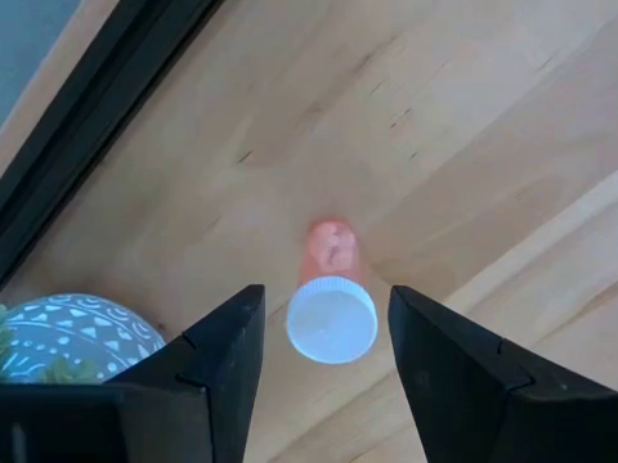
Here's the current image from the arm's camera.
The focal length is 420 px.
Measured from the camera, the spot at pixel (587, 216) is 17 cm away.
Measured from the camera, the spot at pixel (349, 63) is 15 cm away.
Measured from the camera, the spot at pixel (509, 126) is 15 cm away.
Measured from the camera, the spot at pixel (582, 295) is 18 cm away.
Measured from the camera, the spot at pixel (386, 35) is 14 cm away.
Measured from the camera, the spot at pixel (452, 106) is 15 cm away.
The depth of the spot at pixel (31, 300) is 18 cm.
